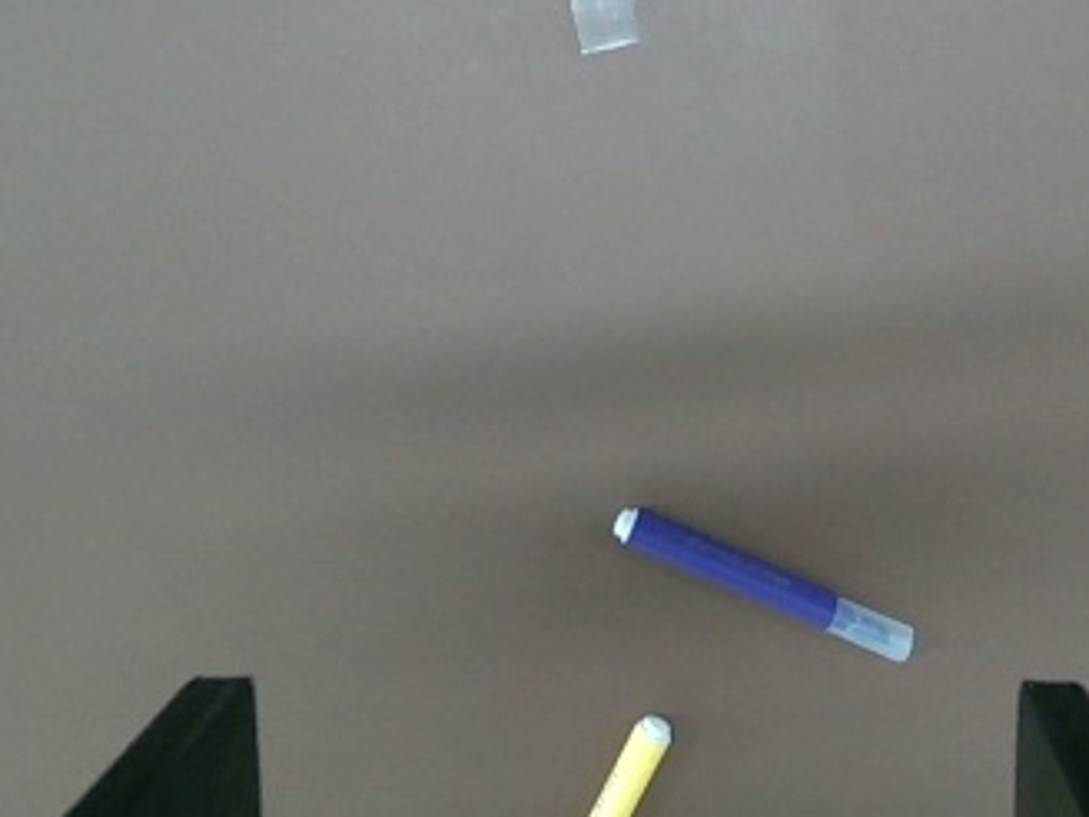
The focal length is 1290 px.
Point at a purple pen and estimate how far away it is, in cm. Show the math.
Pixel: (649, 533)
Opposite edges: (616, 519), (911, 646)
Size in pixels = √((911 - 616)² + (646 - 519)²) = 321 px
Physical size ≈ 13.5 cm
Distance from the camera = focal length · physical size / size in pixels = 1290 · 13.5 / 321 = 54.3 cm
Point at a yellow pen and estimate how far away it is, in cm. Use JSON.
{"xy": [649, 742], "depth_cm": 53.5}
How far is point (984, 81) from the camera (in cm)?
51.9
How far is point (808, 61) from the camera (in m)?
0.52
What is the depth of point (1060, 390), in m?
0.53
